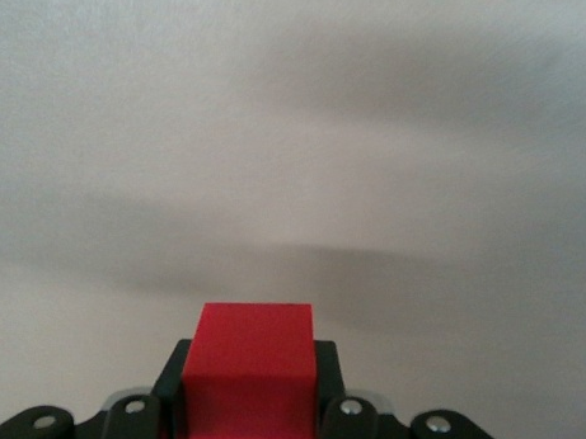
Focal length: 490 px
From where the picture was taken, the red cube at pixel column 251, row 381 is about 13.0 cm away.
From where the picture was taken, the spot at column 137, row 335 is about 22.4 cm away.
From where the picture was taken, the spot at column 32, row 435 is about 10.6 cm away.
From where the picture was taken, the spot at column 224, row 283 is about 21.4 cm away.
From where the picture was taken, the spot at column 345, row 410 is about 11.8 cm away.
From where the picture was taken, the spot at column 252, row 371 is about 13.1 cm away.
